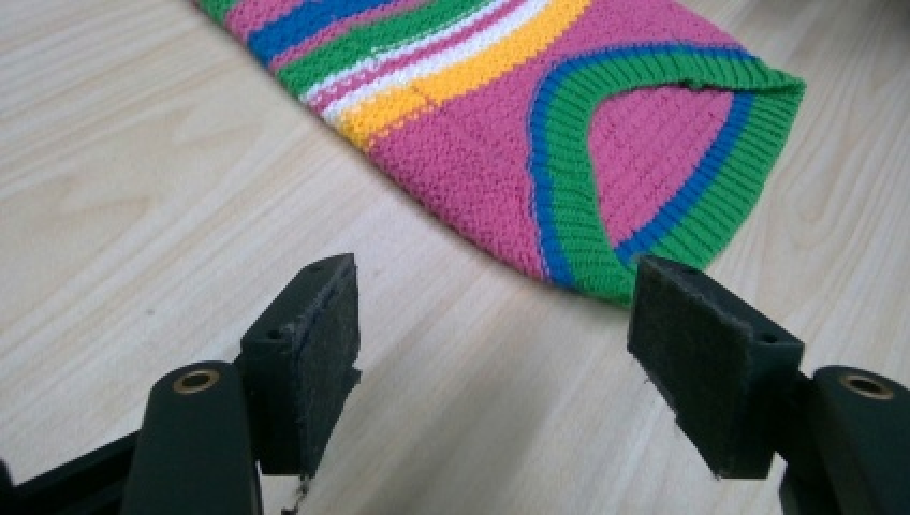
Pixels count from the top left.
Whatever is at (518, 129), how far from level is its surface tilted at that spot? 5 deg
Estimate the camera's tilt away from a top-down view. 29 deg
